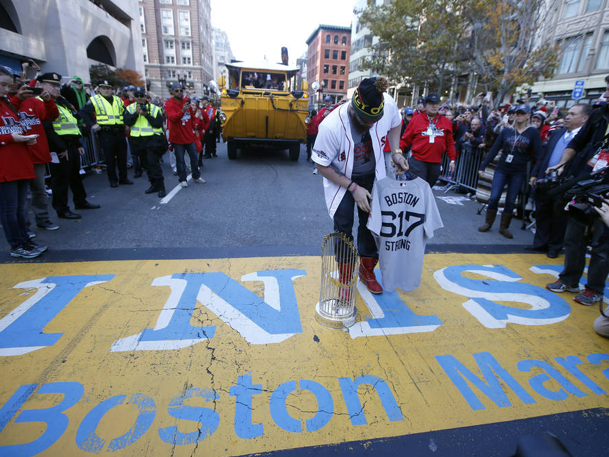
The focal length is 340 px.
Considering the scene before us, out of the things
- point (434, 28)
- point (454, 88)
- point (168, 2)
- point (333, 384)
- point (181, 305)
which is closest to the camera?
point (333, 384)

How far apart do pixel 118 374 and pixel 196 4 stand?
3063 inches

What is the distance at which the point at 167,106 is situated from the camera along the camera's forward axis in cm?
678

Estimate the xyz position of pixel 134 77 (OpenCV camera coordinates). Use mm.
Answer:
(-15677, -13928, 31429)

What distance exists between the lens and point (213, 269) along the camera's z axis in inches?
152

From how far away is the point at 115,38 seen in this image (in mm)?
30729

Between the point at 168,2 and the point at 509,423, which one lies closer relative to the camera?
the point at 509,423

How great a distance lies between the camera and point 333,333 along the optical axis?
2859 mm

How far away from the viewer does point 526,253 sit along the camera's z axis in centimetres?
475

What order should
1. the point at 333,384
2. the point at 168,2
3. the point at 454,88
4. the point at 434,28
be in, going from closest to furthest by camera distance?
the point at 333,384 → the point at 434,28 → the point at 454,88 → the point at 168,2

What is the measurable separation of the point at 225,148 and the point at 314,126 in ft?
19.2

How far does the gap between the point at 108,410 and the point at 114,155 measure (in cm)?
714

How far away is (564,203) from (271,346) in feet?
9.88

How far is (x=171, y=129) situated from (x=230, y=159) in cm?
470

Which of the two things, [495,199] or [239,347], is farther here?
[495,199]

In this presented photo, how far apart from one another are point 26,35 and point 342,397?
26.4 meters

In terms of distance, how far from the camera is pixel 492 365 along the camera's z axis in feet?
8.24

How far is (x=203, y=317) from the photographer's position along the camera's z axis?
2.99 metres

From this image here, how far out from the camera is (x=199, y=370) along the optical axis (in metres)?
2.39

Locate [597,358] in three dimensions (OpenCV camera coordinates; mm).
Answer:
(2335, 1035, 2651)

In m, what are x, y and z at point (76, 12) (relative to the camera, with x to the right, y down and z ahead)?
(-15.40, -14.63, 23.17)

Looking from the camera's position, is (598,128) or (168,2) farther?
(168,2)

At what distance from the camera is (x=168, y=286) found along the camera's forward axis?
3.47 m
